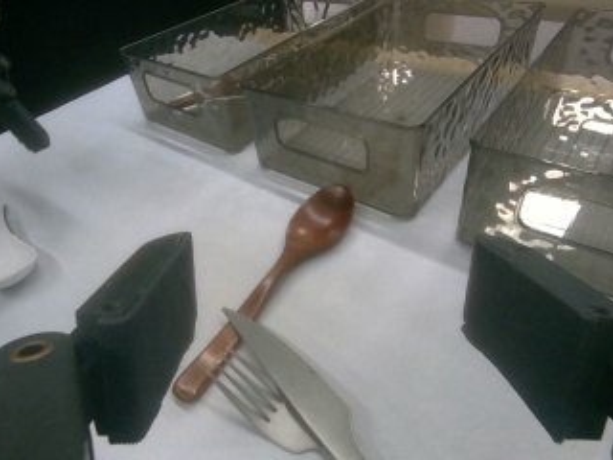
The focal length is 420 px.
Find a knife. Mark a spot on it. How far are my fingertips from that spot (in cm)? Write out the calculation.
Where the fingertips would meet: pixel (325, 254), depth ≈ 11.2 cm
Knife: pixel (322, 409), depth ≈ 20.3 cm
Forward = object depth - fingertip depth = 20.3 - 11.2 = 9.1 cm
Right of the fingertips ≈ 0.6 cm
Down from the fingertips ≈ 8.1 cm
Total distance = sqrt(forward^2 + right^2 + down^2) = sqrt(9.1^2 + 0.6^2 + 8.1^2) = 12.2 cm
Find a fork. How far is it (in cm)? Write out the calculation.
Location: (257, 399)
Edge pixels: (252, 423), (281, 395)
Apparent span = sqrt((281 - 252)^2 + (423 - 395)^2) = 40 px
Physical span ≈ 2.0 cm
Depth = focal length * physical span / apparent span = 420 * 2.0 / 40 = 21.0 cm
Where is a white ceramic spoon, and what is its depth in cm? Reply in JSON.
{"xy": [10, 263], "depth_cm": 30.5}
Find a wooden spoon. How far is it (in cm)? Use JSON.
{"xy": [318, 221], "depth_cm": 29.0}
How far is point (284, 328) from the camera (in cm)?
25.0
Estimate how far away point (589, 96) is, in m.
0.396
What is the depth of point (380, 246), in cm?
28.9
